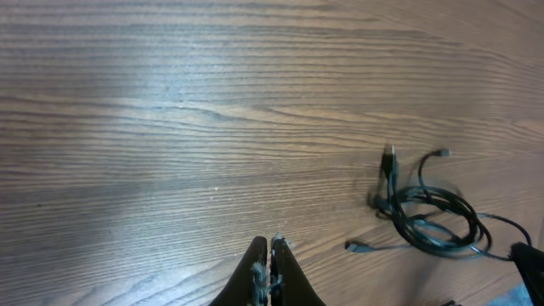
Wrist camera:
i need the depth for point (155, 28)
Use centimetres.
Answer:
23.4
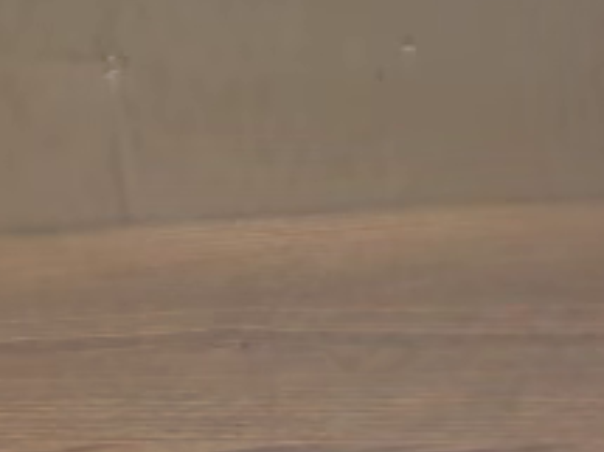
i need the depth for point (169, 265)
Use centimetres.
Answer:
58.2
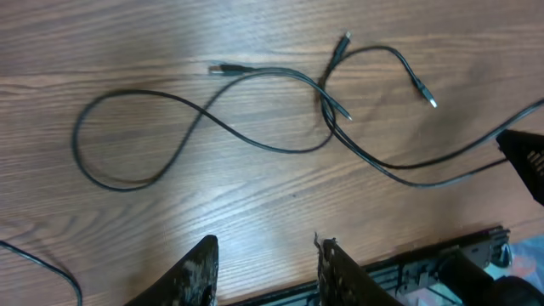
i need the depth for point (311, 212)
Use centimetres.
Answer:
41.8
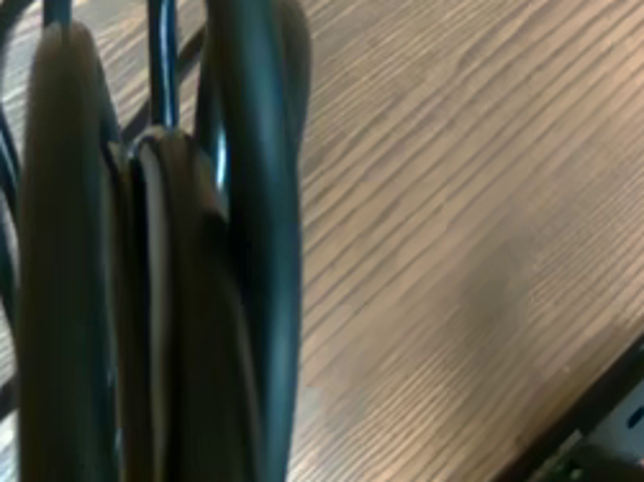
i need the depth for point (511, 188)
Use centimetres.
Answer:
45.7
